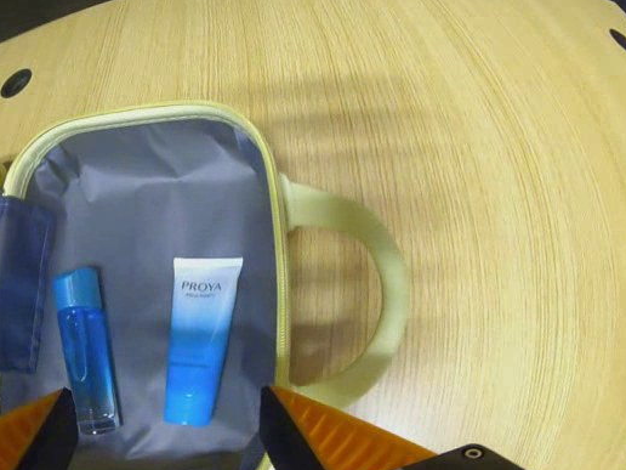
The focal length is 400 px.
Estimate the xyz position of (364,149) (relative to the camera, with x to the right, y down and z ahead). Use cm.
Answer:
(4.5, -7.6, 31.1)

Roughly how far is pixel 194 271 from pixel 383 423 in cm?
19.1

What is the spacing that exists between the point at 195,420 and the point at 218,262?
0.13 meters

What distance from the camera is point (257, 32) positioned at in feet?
1.17

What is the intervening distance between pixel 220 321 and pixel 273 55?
280 millimetres

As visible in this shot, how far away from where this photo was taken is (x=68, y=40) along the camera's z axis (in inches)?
14.72

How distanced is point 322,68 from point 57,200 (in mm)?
282

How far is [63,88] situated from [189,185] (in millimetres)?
238

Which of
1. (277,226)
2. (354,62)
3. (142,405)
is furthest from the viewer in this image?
(354,62)

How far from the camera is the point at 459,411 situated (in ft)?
0.82

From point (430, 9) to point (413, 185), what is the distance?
0.824 ft

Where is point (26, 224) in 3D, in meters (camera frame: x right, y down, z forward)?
(-0.224, -0.010, 0.246)

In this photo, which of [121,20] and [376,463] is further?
[121,20]

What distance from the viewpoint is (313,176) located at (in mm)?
306

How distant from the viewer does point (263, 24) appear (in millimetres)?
358

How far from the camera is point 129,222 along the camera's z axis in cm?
29.0

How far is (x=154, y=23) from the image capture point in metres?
0.37

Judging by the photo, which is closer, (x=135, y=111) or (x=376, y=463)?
(x=376, y=463)

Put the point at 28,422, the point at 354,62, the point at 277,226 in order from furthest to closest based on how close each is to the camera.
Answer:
the point at 354,62
the point at 277,226
the point at 28,422

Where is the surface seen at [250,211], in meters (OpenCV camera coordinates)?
(-0.046, -0.019, 0.286)

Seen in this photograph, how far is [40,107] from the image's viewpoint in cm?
34.4

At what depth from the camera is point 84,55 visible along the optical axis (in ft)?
1.19

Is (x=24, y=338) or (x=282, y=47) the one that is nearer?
(x=24, y=338)
